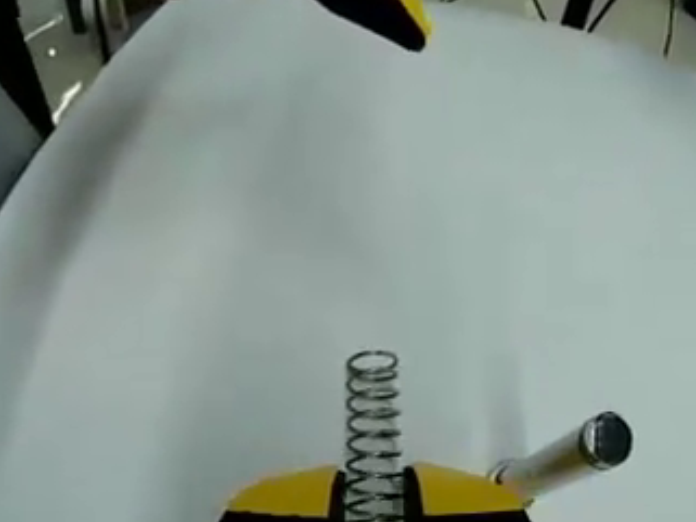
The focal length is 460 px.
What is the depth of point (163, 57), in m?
0.26
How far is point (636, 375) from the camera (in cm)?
14.5
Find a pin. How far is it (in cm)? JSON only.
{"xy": [569, 453], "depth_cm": 7.8}
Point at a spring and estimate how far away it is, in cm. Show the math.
Position in the image: (371, 403)
Edges: (345, 437), (400, 437)
Size in the image = 400 - 345 = 55 px
True size: about 1.6 cm
Distance from the camera = focal length * true size / size in the image = 460 * 1.6 / 55 = 13.4 cm
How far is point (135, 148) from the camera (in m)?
0.20
